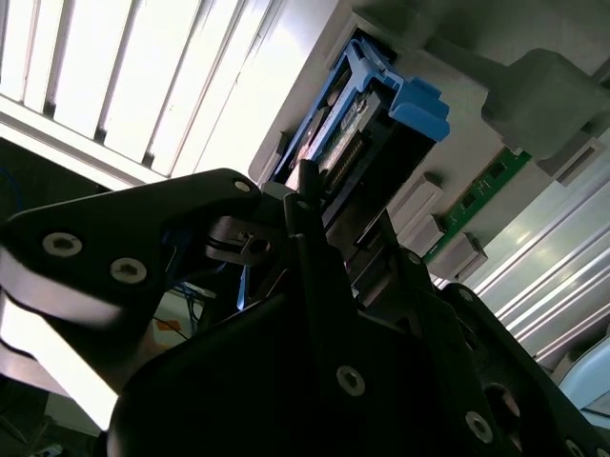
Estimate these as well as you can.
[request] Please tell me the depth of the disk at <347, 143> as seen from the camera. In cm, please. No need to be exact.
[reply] Somewhere near 14 centimeters.
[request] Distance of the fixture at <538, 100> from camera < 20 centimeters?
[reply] Yes
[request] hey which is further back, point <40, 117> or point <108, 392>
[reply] Point <40, 117>, I'd say.
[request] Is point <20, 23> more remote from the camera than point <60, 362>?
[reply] Yes
